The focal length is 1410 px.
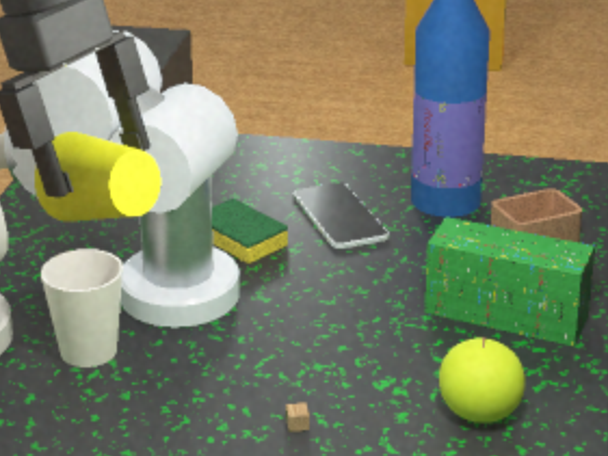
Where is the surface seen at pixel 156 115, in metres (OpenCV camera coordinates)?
(-0.154, -0.118, 1.465)

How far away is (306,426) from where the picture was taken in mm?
1391

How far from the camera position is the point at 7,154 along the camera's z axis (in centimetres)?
165.3

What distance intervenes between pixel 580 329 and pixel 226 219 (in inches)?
17.37

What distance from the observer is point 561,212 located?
173.0 cm

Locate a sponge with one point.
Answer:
(245, 232)

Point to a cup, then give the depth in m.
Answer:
[100, 180], 1.091 m

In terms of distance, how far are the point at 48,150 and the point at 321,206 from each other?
0.74m

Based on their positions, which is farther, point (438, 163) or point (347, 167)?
point (347, 167)

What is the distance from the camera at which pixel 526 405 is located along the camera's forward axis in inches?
56.44

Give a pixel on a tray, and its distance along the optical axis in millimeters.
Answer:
[539,215], 1745 millimeters

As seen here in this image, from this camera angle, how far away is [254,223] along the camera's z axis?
1.70 metres

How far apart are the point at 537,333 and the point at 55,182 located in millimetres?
645

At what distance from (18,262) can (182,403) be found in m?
0.35

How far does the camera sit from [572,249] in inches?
59.98

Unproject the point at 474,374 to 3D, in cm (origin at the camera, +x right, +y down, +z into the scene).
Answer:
(16.1, 13.9, 136.6)

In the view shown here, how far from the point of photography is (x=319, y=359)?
1.50m

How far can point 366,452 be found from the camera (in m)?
1.37
